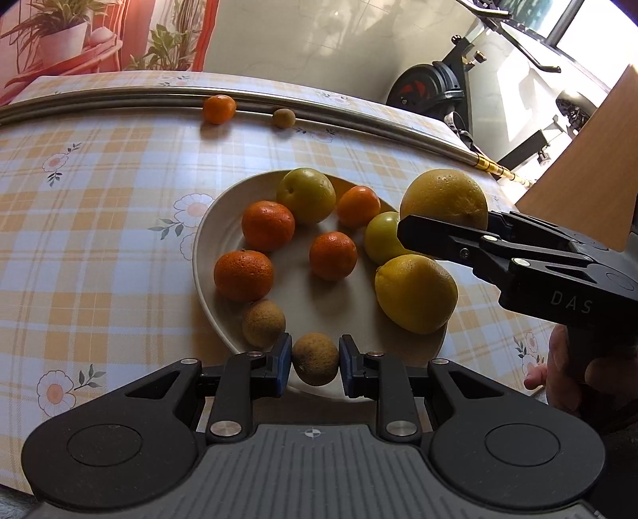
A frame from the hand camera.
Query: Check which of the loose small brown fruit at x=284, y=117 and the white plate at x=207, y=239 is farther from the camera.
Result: The loose small brown fruit is further away.
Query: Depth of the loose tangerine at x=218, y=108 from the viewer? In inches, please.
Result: Roughly 11.1 inches.
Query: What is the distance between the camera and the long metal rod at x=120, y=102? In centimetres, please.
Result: Maybe 25.8 centimetres.
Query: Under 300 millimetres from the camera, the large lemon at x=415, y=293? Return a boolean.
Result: True
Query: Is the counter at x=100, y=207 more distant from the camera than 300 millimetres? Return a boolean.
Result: False
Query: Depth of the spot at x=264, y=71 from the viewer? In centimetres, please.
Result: About 117.1 centimetres from the camera.
